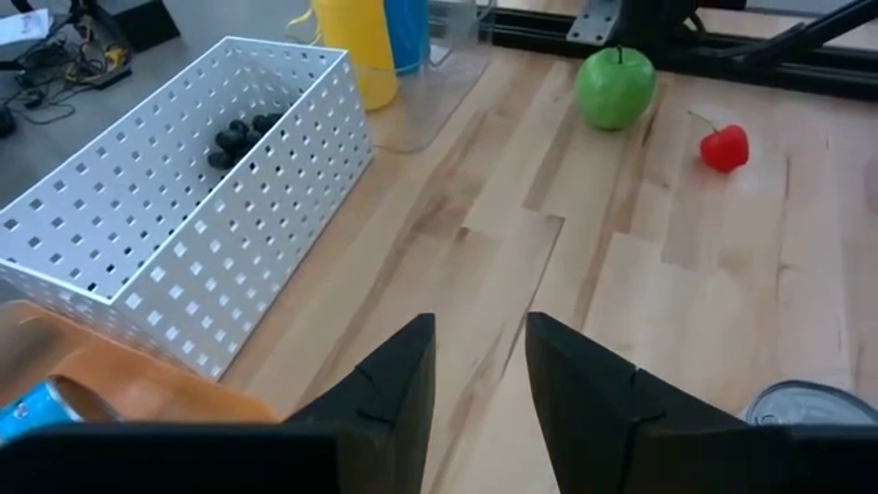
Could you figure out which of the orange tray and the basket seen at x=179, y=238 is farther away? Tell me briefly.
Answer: The orange tray is the farther one.
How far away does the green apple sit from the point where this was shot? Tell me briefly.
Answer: Estimated at 439 mm.
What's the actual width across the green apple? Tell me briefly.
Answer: Around 75 mm across.
